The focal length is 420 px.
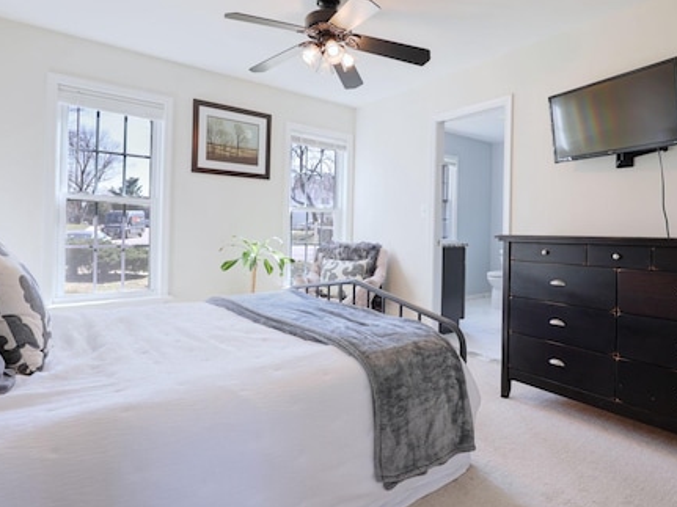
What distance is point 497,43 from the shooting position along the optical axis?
3.10m

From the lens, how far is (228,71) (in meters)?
3.87

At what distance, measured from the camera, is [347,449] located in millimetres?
1441

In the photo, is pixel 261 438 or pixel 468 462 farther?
pixel 468 462

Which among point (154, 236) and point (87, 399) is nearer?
point (87, 399)

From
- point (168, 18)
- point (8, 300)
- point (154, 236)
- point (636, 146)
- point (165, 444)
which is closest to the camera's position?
point (165, 444)

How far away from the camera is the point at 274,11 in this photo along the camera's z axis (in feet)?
8.94

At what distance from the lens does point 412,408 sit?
158 cm

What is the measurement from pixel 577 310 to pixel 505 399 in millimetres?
805

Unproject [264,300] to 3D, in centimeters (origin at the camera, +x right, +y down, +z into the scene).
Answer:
(-41, 26, 239)

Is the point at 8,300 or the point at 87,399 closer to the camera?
the point at 87,399

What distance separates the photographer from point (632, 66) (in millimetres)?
2544

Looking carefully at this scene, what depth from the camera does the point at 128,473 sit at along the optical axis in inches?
41.4

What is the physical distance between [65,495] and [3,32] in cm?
340

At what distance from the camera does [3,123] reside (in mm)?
3037

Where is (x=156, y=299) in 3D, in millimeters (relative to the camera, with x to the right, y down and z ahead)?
(-1566, 384, 3717)

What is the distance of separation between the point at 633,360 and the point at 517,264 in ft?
2.62

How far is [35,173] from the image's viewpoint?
318 centimetres

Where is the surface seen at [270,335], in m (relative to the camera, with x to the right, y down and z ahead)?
(-0.28, 0.34, 1.80)

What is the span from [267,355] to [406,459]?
25.2 inches

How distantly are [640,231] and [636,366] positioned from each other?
91 cm

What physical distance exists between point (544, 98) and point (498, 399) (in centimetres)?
219

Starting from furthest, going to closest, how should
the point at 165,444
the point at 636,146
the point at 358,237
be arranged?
the point at 358,237 → the point at 636,146 → the point at 165,444
